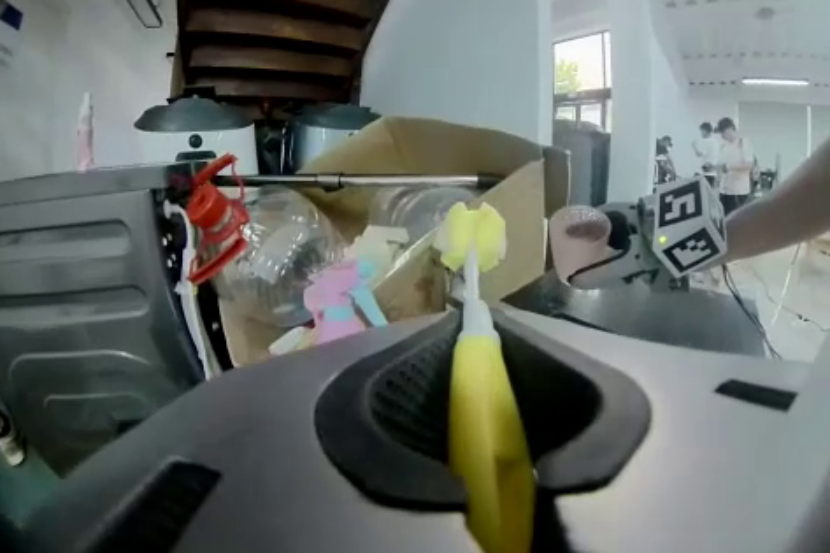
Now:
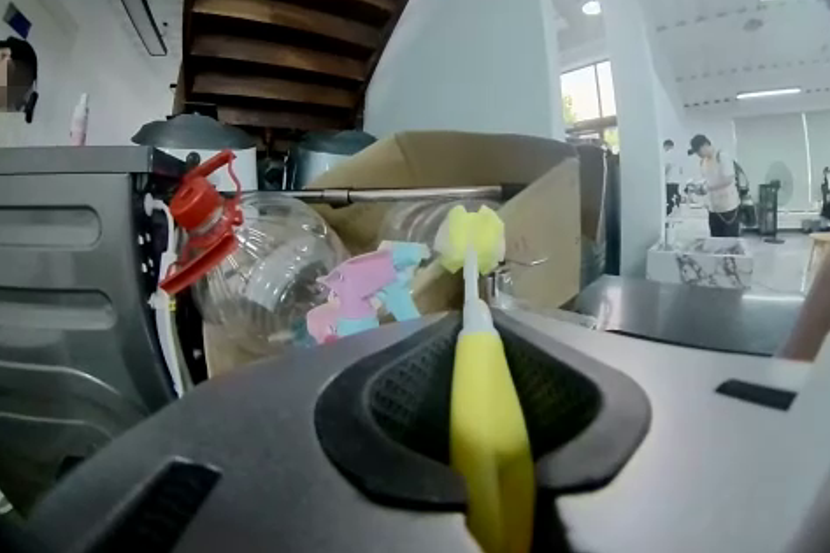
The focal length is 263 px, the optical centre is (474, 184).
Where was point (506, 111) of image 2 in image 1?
[496, 91]
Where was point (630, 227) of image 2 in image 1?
hidden
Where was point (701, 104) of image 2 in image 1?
[706, 83]
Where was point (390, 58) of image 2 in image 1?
[386, 28]
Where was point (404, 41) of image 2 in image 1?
[401, 10]
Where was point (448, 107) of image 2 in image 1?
[442, 82]
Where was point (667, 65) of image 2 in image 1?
[675, 42]
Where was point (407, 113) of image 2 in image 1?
[403, 83]
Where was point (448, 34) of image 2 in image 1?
[444, 6]
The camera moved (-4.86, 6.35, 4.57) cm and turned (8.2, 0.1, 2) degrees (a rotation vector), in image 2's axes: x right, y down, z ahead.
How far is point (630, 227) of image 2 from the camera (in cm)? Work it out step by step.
Match in image 1: hidden, so can't triangulate
Depth by eye ≈ 142.2 cm
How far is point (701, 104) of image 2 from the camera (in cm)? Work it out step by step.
Match in image 1: (706, 83)
Lens distortion: too large to triangulate
Depth by eye ≈ 413.1 cm
